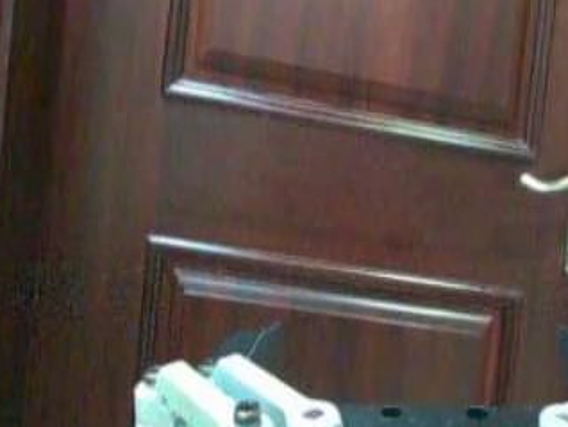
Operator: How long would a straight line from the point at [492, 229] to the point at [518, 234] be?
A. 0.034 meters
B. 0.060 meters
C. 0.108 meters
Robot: A
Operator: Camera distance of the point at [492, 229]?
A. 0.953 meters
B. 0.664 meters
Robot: B
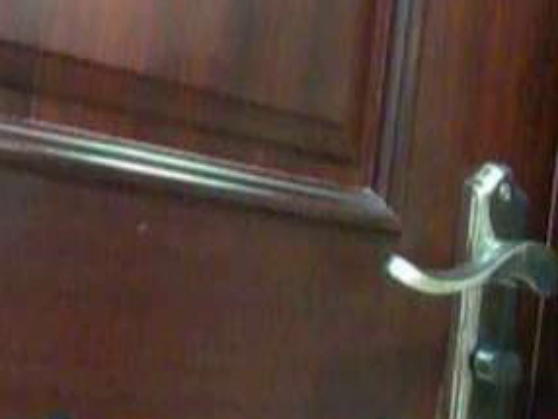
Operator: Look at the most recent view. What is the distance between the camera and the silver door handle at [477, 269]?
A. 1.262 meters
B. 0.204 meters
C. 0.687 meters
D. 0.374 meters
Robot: D
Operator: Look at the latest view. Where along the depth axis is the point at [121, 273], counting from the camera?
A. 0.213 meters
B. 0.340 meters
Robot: B
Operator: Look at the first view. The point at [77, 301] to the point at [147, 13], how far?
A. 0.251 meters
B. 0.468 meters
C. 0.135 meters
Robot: A
